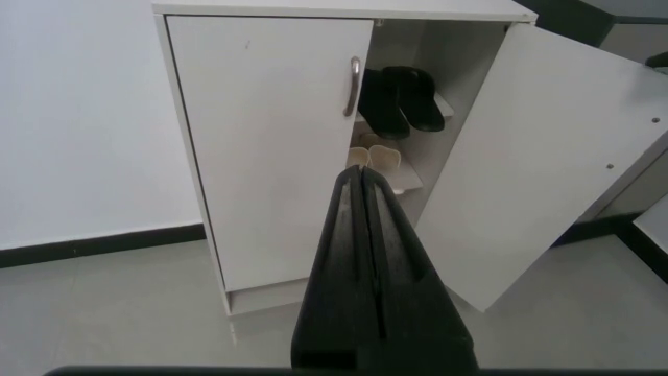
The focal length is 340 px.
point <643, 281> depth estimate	112.7 cm
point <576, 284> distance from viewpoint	108.5 cm
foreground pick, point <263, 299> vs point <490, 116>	point <490, 116>
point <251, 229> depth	62.6 cm
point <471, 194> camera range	67.5 cm
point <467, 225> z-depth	71.1 cm
